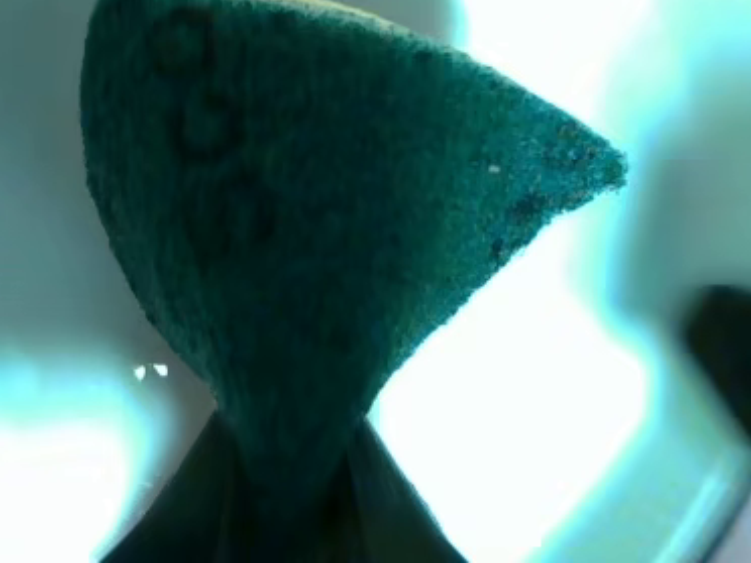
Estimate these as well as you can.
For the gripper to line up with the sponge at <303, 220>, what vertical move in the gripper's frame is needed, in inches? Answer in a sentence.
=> On the wrist cam picture, the sponge at <303, 220> is away from where the fingers aim, vertically, by 1.6 inches up.
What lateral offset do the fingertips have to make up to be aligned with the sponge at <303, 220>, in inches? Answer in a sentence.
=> The sideways correction needed to align the end effector with the sponge at <303, 220> is 0.1 inches to the right.
